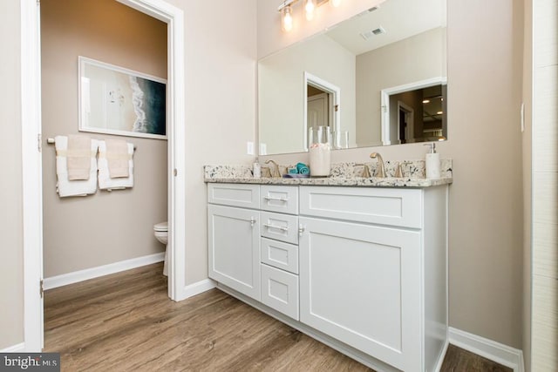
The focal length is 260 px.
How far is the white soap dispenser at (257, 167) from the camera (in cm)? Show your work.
Edge pixels: (256, 157), (256, 178)
Real size ≈ 18.3 cm
Size in pixels = 178 − 157 = 21 px
Depth = focal length × real size / size in pixels = 260 × 18.3 / 21 = 226.6 cm
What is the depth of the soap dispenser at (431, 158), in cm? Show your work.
Edge pixels: (432, 142), (432, 179)
Real size ≈ 19.1 cm
Size in pixels = 179 − 142 = 37 px
Depth = focal length × real size / size in pixels = 260 × 19.1 / 37 = 134.2 cm
